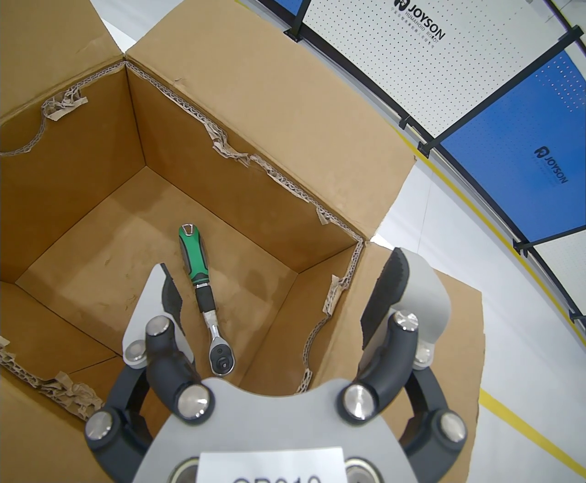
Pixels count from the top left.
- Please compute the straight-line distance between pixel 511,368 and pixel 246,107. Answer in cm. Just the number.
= 244.4
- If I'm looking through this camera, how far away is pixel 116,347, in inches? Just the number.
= 9.7
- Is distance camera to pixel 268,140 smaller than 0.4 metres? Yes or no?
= yes
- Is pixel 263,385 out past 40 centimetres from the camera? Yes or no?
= no
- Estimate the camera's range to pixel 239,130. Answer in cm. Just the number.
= 20.6
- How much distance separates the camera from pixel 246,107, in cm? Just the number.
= 20.8
